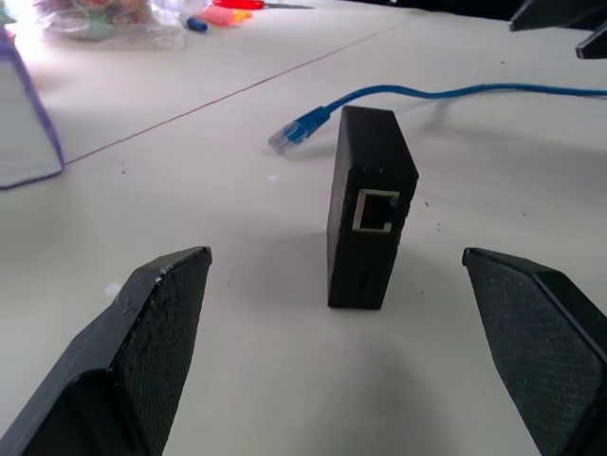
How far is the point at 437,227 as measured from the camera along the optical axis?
157 millimetres

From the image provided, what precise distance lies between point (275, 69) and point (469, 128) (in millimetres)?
187

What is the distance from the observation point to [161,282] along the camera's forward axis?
0.073 m

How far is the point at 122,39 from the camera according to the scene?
0.401 m

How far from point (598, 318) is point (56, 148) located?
0.233m

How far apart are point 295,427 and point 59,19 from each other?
471mm

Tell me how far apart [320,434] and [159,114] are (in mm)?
237

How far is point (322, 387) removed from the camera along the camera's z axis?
103 mm

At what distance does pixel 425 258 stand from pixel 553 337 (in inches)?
2.92

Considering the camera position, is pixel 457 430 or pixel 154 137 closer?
pixel 457 430

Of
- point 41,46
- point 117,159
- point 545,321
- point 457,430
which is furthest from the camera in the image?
point 41,46

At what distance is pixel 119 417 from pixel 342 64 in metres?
0.369

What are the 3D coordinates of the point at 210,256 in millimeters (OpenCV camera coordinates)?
(-25, 7, 101)

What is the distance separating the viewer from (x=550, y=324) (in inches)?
2.68

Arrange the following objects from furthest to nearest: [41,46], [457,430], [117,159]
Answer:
[41,46] > [117,159] > [457,430]

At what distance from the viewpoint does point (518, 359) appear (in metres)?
0.077

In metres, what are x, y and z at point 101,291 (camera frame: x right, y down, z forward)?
(-0.070, 0.021, 0.128)

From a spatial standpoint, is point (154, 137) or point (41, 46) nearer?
point (154, 137)

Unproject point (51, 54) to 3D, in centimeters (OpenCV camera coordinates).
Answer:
(-25.4, -17.6, 37.1)

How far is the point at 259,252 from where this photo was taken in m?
0.147

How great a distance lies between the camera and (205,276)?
0.096 meters

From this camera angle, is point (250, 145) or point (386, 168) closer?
point (386, 168)

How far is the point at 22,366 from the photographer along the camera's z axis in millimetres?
105
